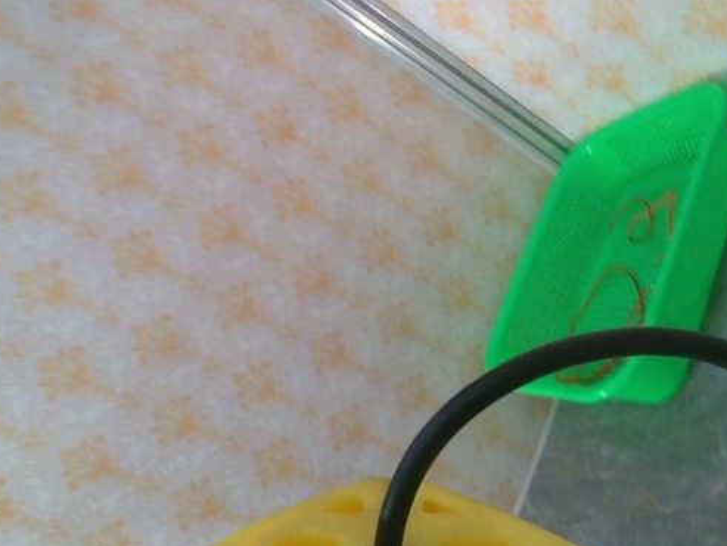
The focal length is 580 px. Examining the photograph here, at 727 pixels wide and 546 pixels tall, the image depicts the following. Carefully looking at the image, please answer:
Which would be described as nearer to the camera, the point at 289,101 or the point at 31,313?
the point at 31,313

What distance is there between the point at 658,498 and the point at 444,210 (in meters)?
0.42

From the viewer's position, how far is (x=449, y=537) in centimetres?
6.9

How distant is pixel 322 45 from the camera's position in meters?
0.74

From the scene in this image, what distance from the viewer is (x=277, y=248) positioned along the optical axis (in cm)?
69.3

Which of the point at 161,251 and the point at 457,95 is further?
the point at 457,95

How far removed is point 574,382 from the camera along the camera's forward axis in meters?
0.58

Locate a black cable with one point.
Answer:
(583,346)

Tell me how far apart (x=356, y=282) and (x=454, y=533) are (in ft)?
2.14

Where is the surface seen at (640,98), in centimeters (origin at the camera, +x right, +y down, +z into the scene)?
(33.5, -21.1, 67.9)

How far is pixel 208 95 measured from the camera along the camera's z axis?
2.246 ft

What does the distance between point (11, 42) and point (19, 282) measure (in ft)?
0.82

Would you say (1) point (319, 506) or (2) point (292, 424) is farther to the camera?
(2) point (292, 424)

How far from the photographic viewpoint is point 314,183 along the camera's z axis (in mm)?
716

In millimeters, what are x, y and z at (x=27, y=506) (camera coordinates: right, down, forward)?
(-335, 234, 585)

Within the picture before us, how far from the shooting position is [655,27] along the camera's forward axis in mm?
582

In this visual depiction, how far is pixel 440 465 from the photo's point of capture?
0.73 m

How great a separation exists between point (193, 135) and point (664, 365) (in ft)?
1.83
